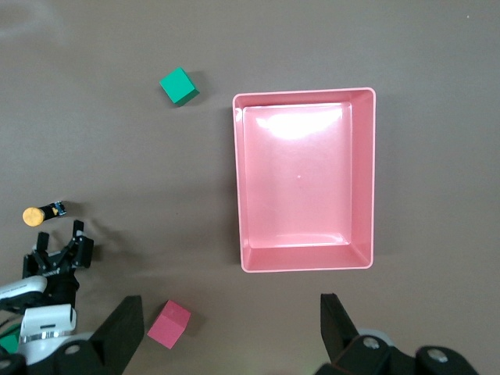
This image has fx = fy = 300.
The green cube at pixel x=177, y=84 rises 4.9cm from the table.
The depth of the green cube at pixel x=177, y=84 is 55.6cm.
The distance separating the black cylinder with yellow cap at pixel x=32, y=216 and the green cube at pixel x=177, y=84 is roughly 36.6cm.
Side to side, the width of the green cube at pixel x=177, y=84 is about 4.9cm.
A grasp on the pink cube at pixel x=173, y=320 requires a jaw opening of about 6.0cm.
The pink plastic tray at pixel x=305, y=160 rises 7.1cm from the table.
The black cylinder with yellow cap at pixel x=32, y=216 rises 9.7cm from the table.
